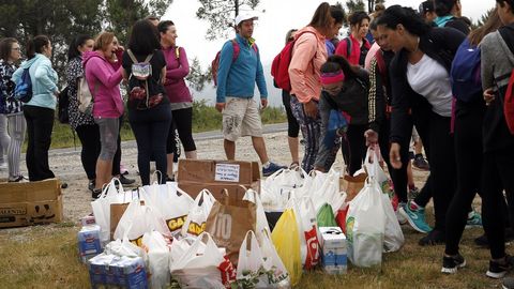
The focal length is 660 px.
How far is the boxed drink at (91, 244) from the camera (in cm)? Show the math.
Endpoints: (82, 226), (87, 261)
True span ~ 22.5 cm
Span in the image = sqrt((87 - 82)**2 + (261 - 226)**2) = 35 px
Distance = focal length * true span / span in the image = 660 * 22.5 / 35 = 424.3 cm
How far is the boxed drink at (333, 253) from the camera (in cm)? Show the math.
Endpoints: (332, 226), (336, 274)
True span ~ 27.6 cm
Span in the image = sqrt((336 - 332)**2 + (274 - 226)**2) = 48 px
Distance = focal length * true span / span in the image = 660 * 27.6 / 48 = 379.5 cm
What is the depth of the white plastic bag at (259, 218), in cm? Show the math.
Endpoints: (251, 189), (270, 239)
True span ~ 30.0 cm
Span in the image = sqrt((270 - 251)**2 + (239 - 189)**2) = 53 px
Distance = focal length * true span / span in the image = 660 * 30.0 / 53 = 373.6 cm
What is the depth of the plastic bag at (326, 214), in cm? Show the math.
Endpoints: (326, 202), (326, 226)
True span ~ 15.0 cm
Span in the image = 226 - 202 = 24 px
Distance = focal length * true span / span in the image = 660 * 15.0 / 24 = 412.5 cm
